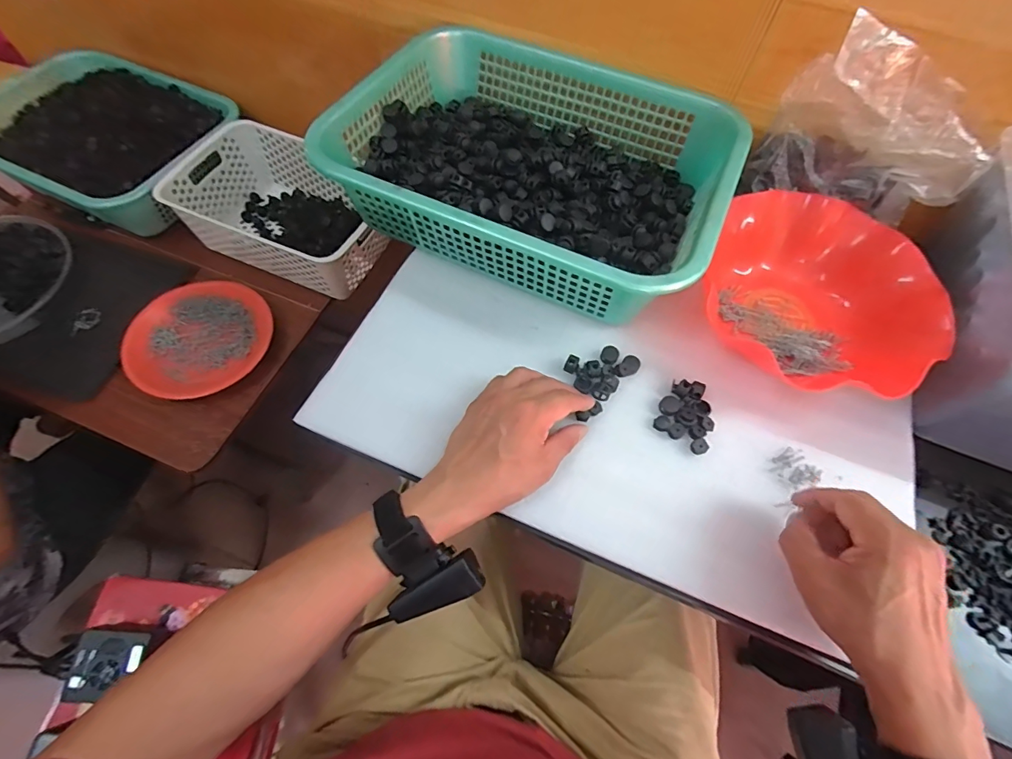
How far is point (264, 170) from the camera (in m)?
0.686
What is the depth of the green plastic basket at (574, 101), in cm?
48.7
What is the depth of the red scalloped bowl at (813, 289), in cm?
45.3
